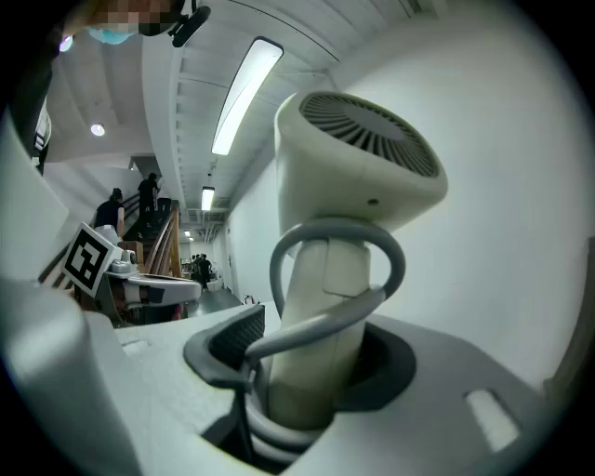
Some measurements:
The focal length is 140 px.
Question: The surface at (192, 251) and the surface at (304, 313): which one is nearer to the camera?
(1) the surface at (304, 313)
(2) the surface at (192, 251)
Answer: (1) the surface at (304, 313)

Question: Would you say the surface at (242, 153) or the surface at (412, 290) is farther from the camera?
(1) the surface at (412, 290)
(2) the surface at (242, 153)
Answer: (2) the surface at (242, 153)

Question: Of the surface at (324, 145) and the surface at (198, 228), which is a longer way from the camera?
(1) the surface at (324, 145)
(2) the surface at (198, 228)
Answer: (2) the surface at (198, 228)

Question: Is the surface at (229, 245) less than 2 m from the camera?
(1) Yes
(2) No
Answer: (2) No

Question: Any idea how far the surface at (324, 145) is from the surface at (229, 245)?
(1) 11.47 m
(2) 2.62 m
(3) 4.28 m
(4) 7.01 m
Answer: (3) 4.28 m

Question: Give the 3D distance separating the surface at (412, 290) and the surface at (242, 153).
(1) 2.56 m
(2) 7.59 m
(3) 4.41 m
Answer: (1) 2.56 m

